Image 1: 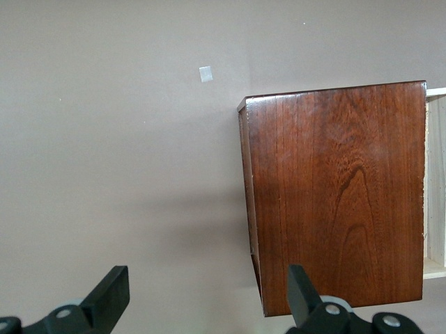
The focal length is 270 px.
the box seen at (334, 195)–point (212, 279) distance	15 inches.
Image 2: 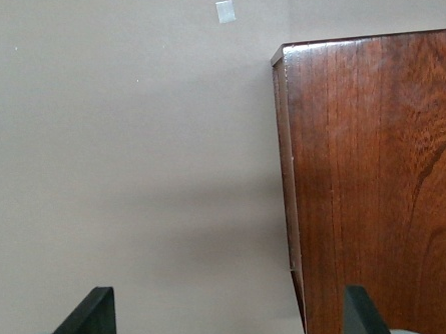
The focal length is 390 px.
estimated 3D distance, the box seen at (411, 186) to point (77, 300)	22 inches.
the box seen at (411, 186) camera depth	15 inches.
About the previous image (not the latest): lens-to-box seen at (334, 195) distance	16 inches.
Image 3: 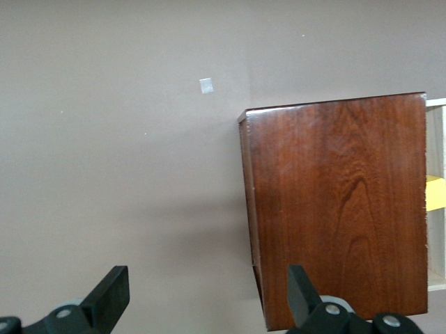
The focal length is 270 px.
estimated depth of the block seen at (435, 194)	17 inches.
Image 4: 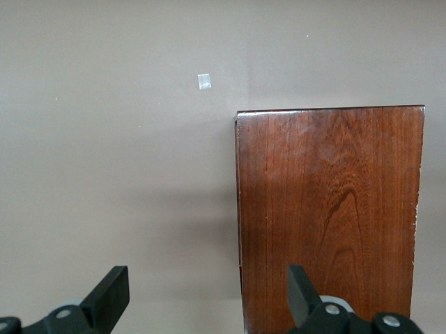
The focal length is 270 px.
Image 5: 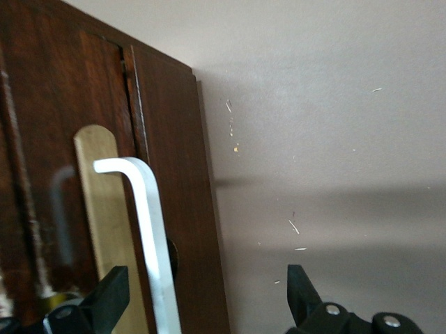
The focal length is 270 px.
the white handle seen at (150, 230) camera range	6 inches.
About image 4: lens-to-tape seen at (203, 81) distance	22 inches.
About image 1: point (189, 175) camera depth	24 inches.
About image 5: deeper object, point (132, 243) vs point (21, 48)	Point (132, 243).
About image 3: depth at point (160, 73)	22 inches.
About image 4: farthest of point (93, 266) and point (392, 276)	Point (93, 266).
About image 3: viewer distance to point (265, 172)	15 inches.
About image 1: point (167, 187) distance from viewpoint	24 inches.
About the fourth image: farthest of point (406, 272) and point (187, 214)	Point (187, 214).
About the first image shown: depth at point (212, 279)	25 inches.
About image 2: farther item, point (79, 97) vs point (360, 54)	Point (79, 97).
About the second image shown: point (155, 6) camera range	22 inches.
